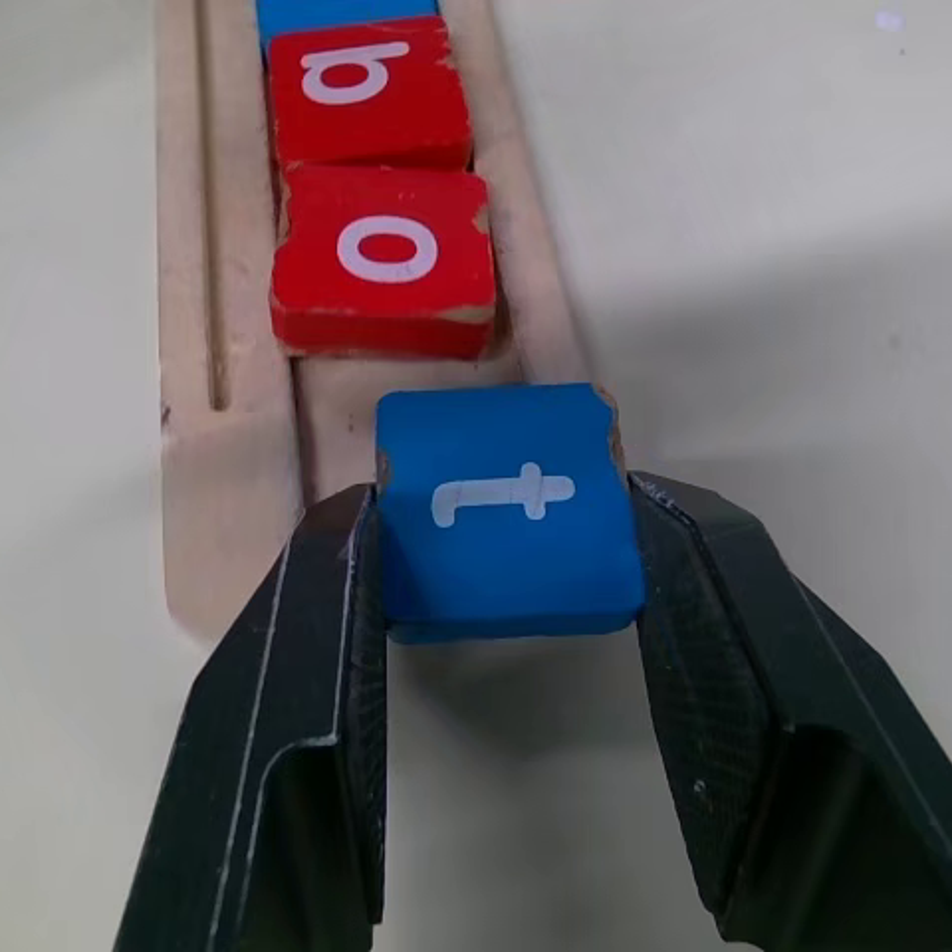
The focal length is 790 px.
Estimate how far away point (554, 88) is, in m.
0.145
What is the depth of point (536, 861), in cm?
8.6
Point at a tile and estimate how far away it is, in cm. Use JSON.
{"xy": [502, 494], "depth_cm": 9.3}
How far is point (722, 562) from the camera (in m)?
0.072
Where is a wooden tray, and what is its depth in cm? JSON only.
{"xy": [264, 431], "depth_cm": 11.5}
